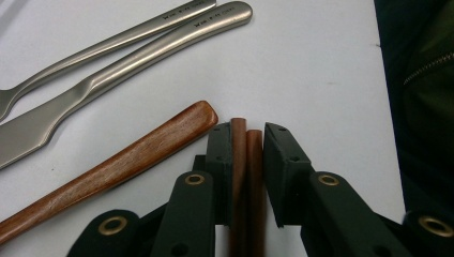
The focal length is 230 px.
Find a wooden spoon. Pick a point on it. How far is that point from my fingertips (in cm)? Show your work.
Where the fingertips would meet: at (248, 141), depth ≈ 11.2 cm
Wooden spoon: at (117, 165), depth ≈ 10.3 cm
Ahead = object depth − fingertip depth = 10.3 − 11.2 = -0.9 cm
Right of the fingertips ≈ -5.9 cm
Down from the fingertips ≈ 1.0 cm
Distance = √(ahead² + right² + down²) = √((-0.9)² + (-5.9)² + 1.0²) = 6.1 cm
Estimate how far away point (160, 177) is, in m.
0.107
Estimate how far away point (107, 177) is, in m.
0.100
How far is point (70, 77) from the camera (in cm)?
12.8
